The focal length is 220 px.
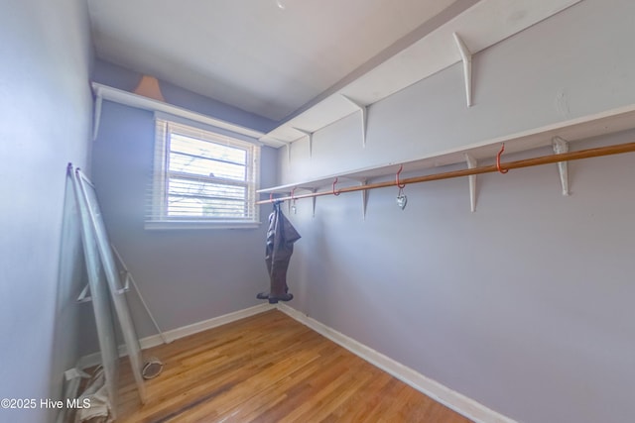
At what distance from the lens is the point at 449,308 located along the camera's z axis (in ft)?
4.96

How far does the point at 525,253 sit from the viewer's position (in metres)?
1.25

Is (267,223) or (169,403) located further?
(267,223)

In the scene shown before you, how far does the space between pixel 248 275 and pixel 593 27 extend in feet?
10.9

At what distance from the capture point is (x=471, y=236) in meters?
1.43

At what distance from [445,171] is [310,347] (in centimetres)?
199

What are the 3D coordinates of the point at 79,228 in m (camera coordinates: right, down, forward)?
(-1.58, 0.11, 1.45)

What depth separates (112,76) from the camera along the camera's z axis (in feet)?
6.70

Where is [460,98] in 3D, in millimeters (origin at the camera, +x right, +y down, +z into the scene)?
(972, -767, 1480)

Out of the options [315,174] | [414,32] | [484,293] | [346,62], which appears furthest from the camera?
[315,174]

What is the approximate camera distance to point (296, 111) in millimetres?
2906

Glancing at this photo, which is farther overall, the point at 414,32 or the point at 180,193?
the point at 180,193

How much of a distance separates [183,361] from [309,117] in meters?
2.58

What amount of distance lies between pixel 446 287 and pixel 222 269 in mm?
2325

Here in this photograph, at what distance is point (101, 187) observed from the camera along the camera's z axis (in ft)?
6.48

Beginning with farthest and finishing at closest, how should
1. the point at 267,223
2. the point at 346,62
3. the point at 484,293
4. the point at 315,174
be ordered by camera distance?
the point at 267,223, the point at 315,174, the point at 346,62, the point at 484,293

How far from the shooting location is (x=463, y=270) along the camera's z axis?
146cm

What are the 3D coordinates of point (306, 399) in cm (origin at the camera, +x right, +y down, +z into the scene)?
(-8, 132, 153)

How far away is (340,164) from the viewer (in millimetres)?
2289

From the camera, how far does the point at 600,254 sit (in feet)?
3.45

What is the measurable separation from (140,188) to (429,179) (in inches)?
100

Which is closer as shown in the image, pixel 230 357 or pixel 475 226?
pixel 475 226

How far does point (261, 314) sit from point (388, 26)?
326 cm
